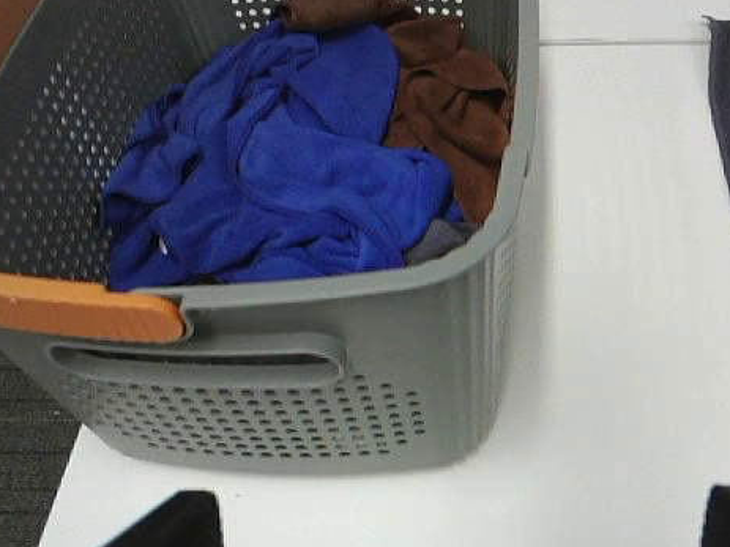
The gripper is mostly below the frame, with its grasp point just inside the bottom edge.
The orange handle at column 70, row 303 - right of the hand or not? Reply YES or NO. NO
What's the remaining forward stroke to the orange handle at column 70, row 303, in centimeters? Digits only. 16.1
